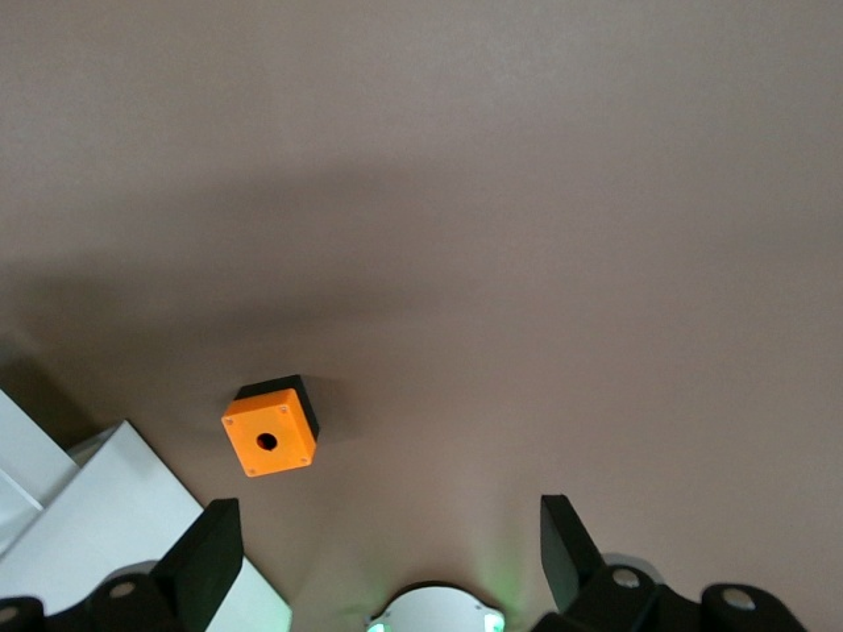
Prompt: Guess how far the orange box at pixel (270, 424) is from the lens.
A: 0.961m B: 0.515m
Response: B

Prompt: Lateral offset direction of the orange box relative to the TCP: left or right?
A: right B: left
Response: B

